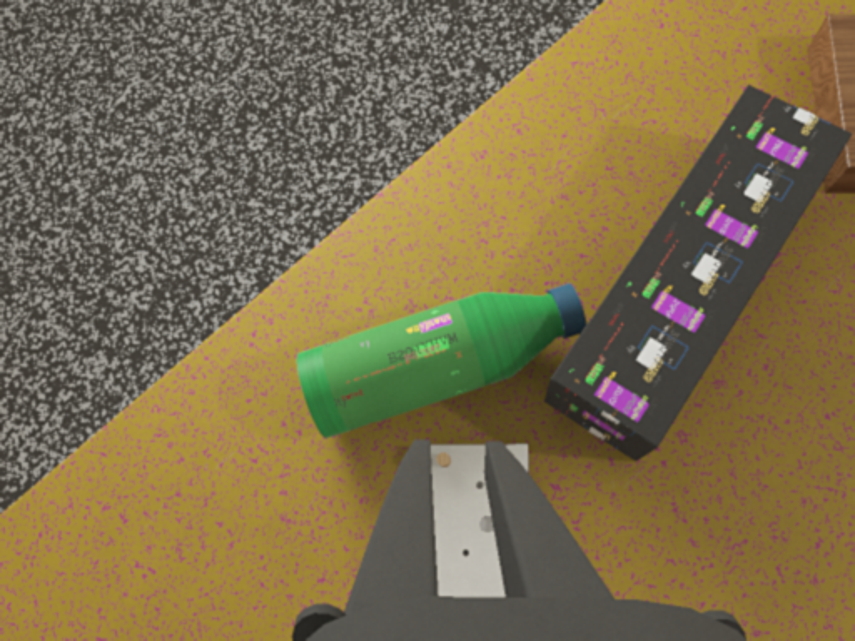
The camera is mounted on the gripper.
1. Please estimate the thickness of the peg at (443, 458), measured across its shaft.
7 mm
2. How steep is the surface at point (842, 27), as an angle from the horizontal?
0°
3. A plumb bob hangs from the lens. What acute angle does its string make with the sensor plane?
71°
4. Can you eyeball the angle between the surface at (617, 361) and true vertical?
90°
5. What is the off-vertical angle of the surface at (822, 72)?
0°
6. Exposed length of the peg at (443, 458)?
11 mm
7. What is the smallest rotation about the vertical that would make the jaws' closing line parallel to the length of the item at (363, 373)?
18°
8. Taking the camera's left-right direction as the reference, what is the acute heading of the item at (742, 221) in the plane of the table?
55°
